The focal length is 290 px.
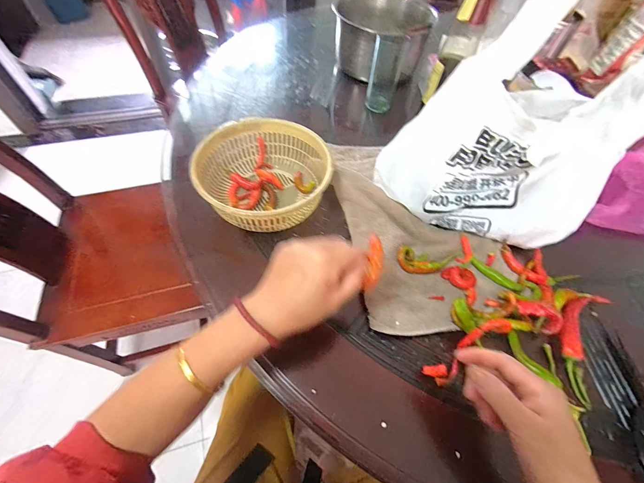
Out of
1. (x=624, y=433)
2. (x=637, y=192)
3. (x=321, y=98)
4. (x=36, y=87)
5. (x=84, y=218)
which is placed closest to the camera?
(x=624, y=433)

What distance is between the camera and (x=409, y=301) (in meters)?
0.38

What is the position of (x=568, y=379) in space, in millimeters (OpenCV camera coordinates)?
(290, 162, 342)

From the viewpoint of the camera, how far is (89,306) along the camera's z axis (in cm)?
68.8

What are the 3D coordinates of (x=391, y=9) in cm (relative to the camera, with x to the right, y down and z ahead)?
(16.3, -54.2, 67.5)

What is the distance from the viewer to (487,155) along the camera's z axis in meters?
0.36

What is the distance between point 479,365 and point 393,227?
0.21 m

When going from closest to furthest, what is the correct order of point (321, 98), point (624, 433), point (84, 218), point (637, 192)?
point (624, 433), point (637, 192), point (321, 98), point (84, 218)

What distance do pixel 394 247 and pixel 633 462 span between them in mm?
326

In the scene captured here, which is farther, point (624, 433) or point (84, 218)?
point (84, 218)

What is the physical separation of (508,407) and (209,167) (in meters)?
0.46

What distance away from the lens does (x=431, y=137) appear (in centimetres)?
38.5

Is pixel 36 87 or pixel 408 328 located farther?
pixel 36 87

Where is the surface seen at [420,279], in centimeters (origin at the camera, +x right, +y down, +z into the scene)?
(13.1, 5.0, 38.7)

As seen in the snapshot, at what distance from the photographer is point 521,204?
15.74 inches

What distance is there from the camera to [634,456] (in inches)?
11.79

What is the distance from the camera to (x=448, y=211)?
0.40 metres

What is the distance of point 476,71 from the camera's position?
0.34 m

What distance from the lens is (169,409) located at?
25.4 cm

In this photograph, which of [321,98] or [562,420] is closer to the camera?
[562,420]

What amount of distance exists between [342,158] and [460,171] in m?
0.21

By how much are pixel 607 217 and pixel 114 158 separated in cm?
224.0

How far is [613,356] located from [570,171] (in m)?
0.24
